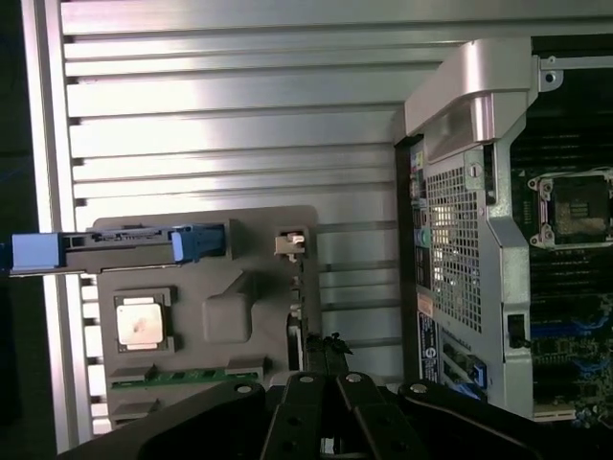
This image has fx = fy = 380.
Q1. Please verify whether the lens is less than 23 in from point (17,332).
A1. no

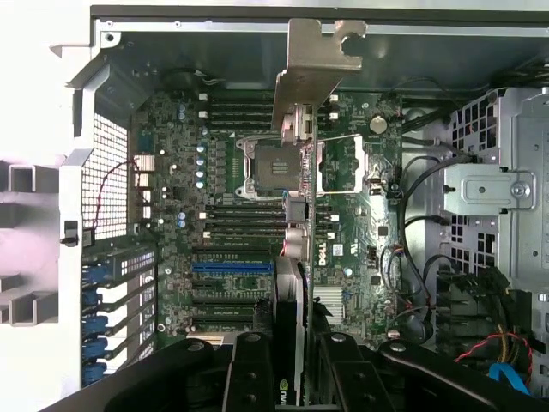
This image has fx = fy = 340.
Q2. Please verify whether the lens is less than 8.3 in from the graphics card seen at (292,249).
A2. yes

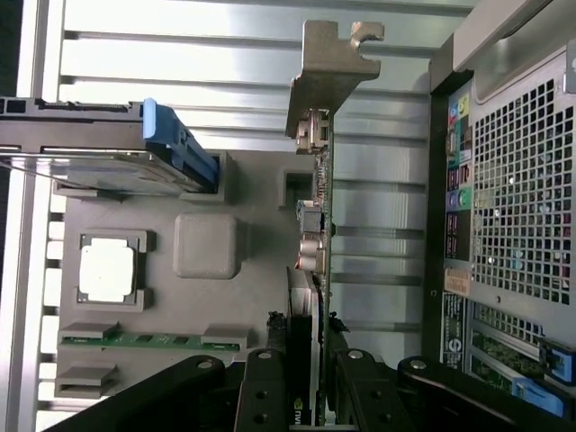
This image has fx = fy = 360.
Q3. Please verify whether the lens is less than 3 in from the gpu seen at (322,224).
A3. no

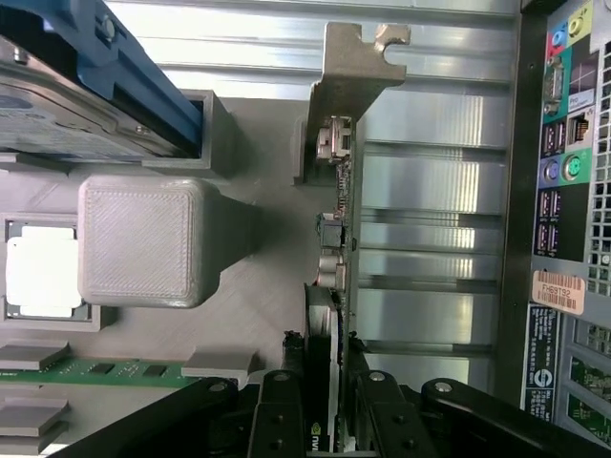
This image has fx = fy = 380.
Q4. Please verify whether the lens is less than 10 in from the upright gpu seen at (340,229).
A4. yes

